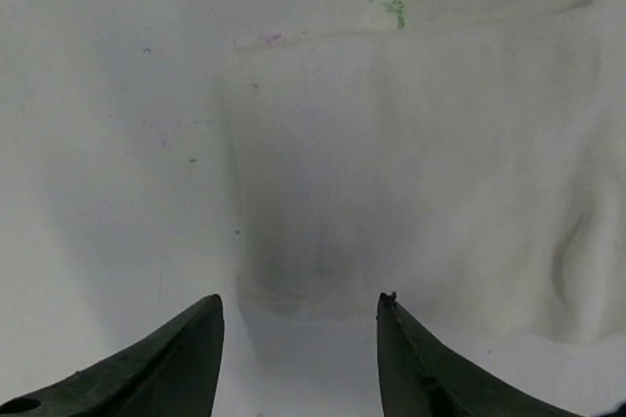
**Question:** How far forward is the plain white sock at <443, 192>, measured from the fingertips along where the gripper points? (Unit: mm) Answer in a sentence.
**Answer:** The along-axis distance from the fingertips to the plain white sock at <443, 192> works out to 28 mm.

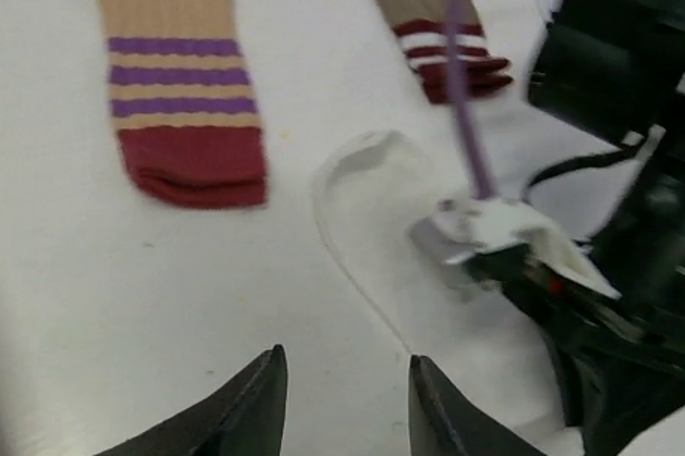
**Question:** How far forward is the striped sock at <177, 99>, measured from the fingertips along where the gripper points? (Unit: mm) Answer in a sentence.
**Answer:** The along-axis distance from the fingertips to the striped sock at <177, 99> works out to 212 mm.

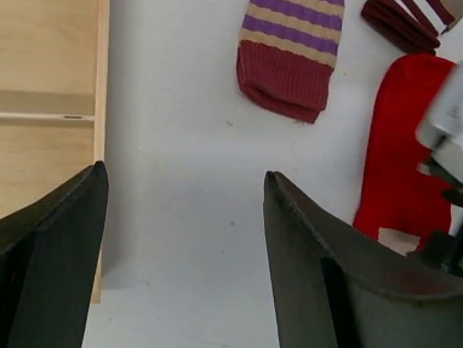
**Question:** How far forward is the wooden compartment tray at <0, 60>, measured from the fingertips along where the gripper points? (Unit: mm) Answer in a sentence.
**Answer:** The along-axis distance from the fingertips to the wooden compartment tray at <0, 60> works out to 156 mm.

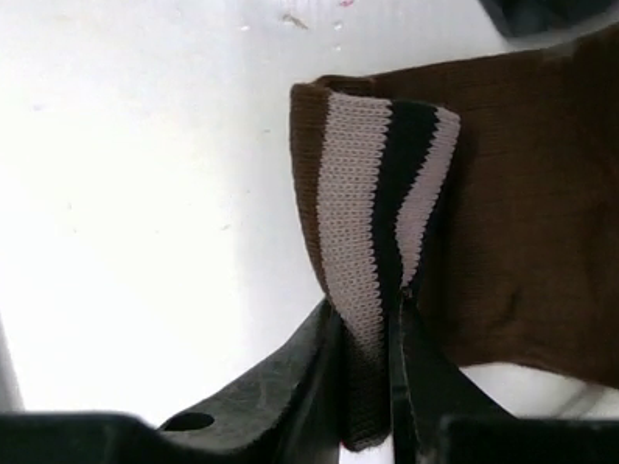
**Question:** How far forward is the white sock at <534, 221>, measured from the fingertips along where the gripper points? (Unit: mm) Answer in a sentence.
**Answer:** The along-axis distance from the fingertips to the white sock at <534, 221> works out to 19 mm.

